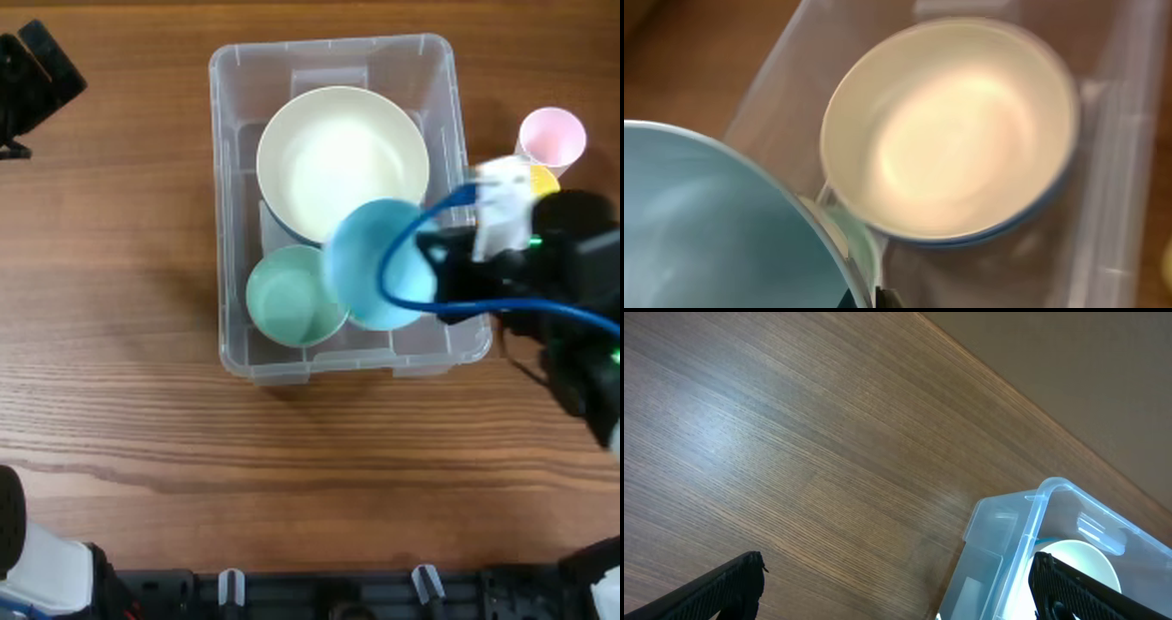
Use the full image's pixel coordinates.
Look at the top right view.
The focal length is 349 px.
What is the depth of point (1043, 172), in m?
0.248
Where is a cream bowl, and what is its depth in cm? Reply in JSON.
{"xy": [952, 134], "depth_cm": 31.8}
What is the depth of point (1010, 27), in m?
0.293
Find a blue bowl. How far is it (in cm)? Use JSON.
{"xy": [667, 250], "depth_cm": 14.2}
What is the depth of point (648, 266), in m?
0.141
